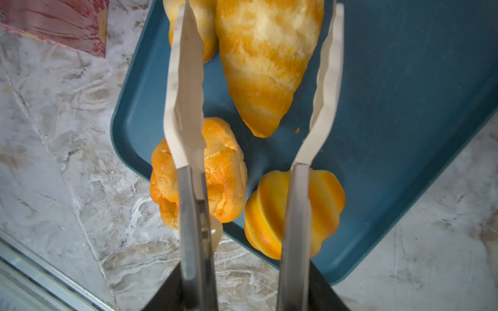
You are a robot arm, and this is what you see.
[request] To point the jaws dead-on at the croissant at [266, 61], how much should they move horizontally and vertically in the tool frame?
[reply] right by 1.2 cm; up by 8.8 cm
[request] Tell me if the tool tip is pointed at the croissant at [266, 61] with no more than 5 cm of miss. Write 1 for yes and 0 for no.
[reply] 0
